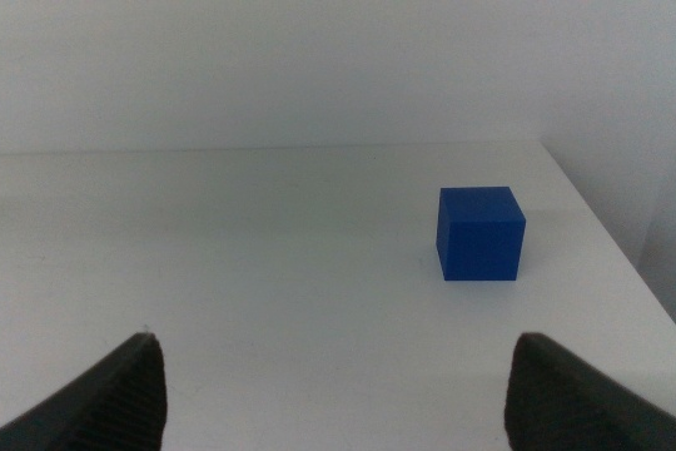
**Along the gripper's pointing direction, how far is the fingertip plane from the blue cube?**
0.268m

**side-to-side offset of the blue cube from fingertips**
0.111m right

